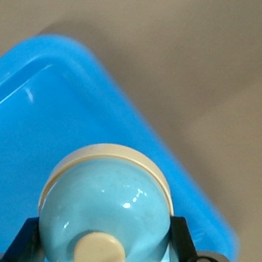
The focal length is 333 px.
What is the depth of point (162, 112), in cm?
27.4
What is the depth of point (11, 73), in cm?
21.0
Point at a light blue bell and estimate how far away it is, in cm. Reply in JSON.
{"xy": [104, 225], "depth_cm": 12.3}
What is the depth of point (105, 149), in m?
0.151
